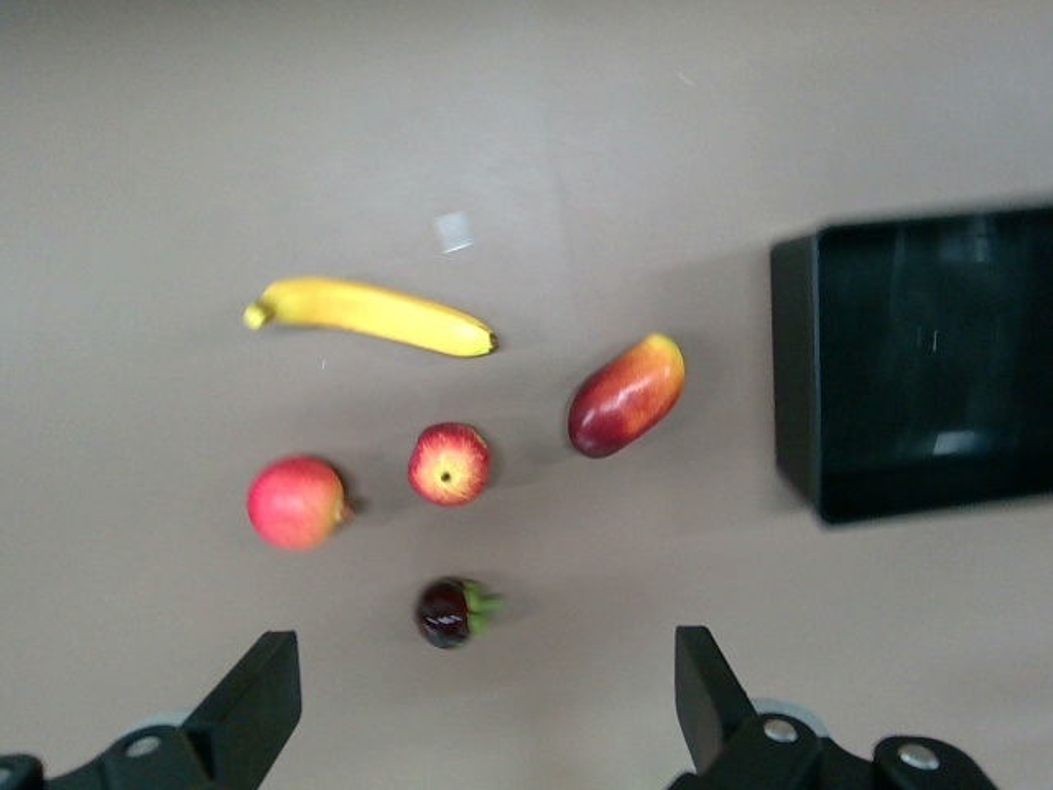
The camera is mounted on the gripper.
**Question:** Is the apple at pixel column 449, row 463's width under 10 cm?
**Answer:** yes

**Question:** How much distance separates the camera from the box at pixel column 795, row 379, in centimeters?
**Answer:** roughly 52.3 cm

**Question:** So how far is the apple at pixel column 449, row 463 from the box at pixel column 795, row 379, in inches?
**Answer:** roughly 11.5 in

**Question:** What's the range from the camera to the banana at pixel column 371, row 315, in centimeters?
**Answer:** roughly 51.2 cm

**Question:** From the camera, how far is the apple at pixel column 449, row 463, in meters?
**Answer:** roughly 0.519 m

